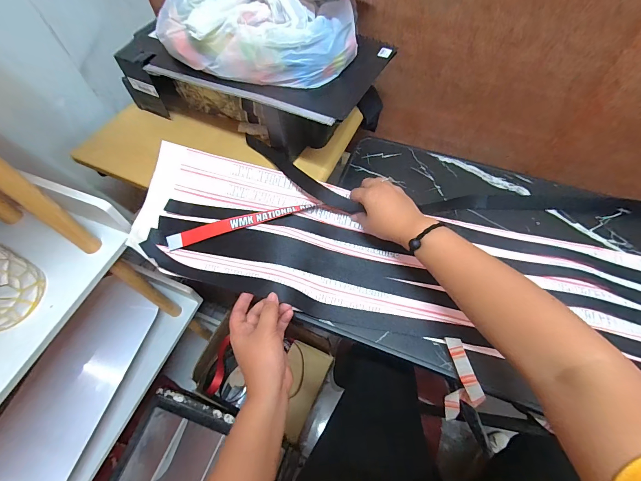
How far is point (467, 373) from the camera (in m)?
0.386
